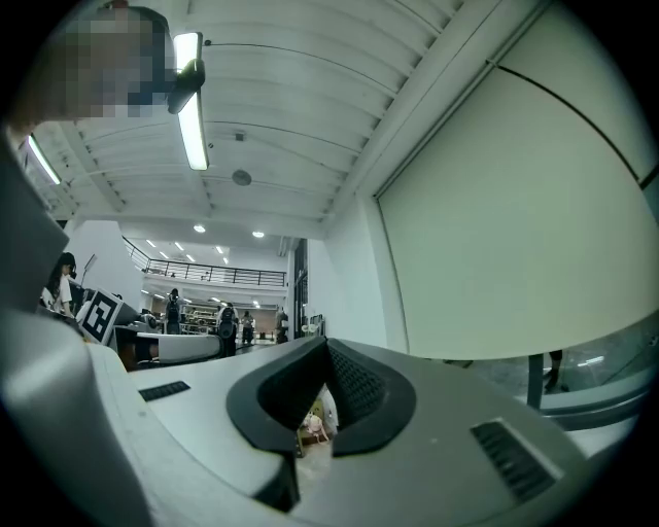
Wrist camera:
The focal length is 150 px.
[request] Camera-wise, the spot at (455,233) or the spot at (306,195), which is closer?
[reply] the spot at (455,233)
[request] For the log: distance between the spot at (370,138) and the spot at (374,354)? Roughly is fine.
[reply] about 1.7 metres
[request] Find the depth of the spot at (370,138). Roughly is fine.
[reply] about 1.2 metres
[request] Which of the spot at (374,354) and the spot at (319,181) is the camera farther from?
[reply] the spot at (319,181)
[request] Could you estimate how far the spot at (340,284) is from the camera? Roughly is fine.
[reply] about 1.9 metres
